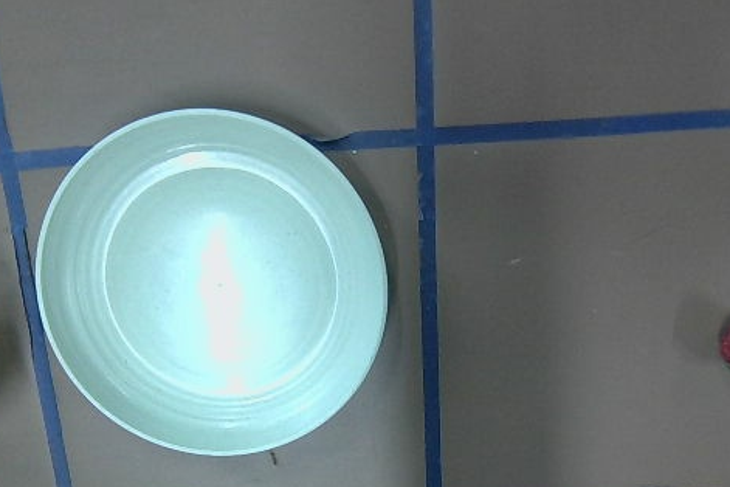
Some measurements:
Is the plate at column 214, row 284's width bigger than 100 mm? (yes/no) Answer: Yes.
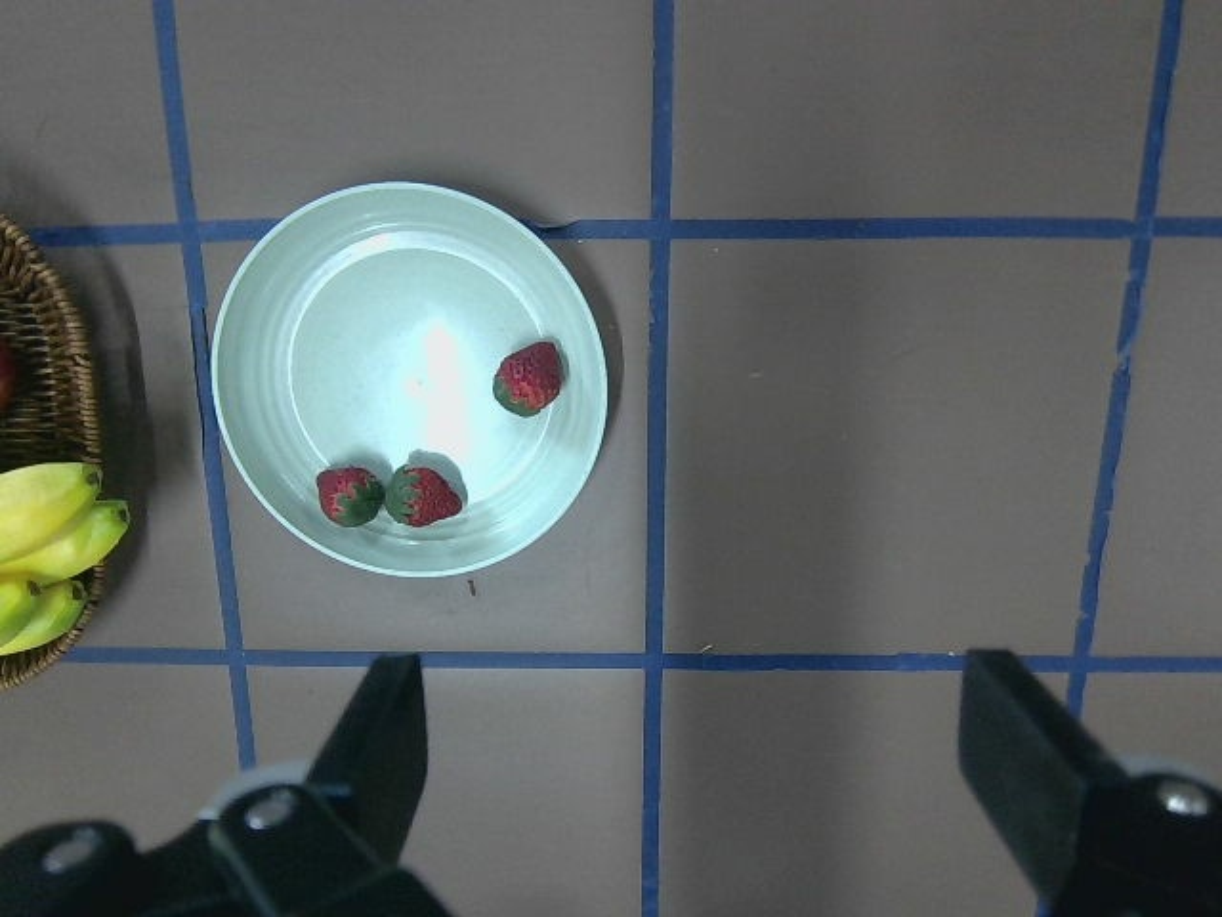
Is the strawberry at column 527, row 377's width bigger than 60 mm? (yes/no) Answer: No.
